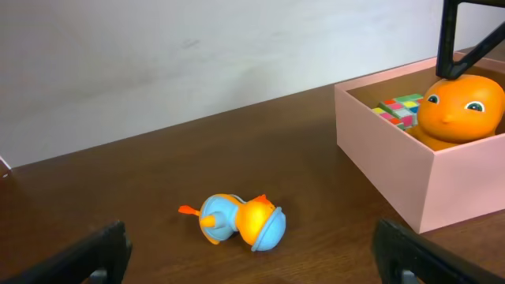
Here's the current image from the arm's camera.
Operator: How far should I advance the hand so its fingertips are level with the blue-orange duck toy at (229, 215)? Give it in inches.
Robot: 5.7 in
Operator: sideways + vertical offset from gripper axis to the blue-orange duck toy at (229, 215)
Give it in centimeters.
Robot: left 2.6 cm and down 12.2 cm
